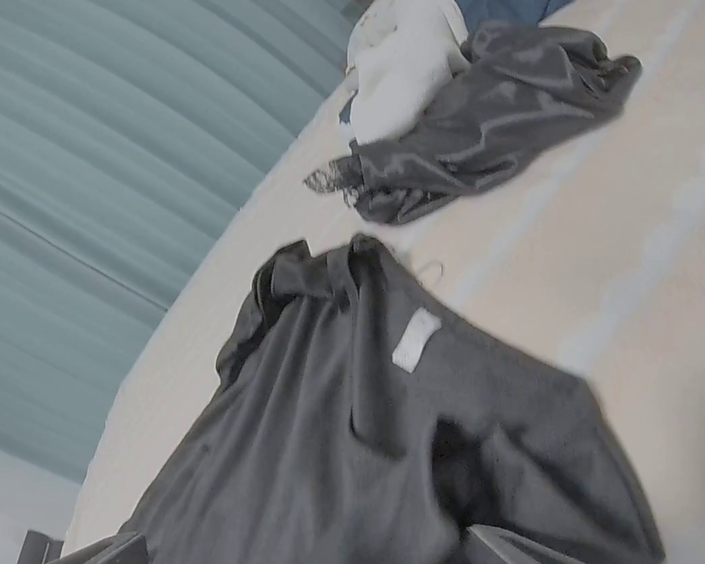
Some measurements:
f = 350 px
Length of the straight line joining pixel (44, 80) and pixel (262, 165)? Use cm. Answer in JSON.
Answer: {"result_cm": 101}
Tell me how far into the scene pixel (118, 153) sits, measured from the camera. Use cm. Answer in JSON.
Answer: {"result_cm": 125}
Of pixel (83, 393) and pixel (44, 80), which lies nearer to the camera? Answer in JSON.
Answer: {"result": "pixel (44, 80)"}
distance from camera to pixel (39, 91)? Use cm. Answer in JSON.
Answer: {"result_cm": 104}
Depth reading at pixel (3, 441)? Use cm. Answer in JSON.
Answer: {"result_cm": 143}
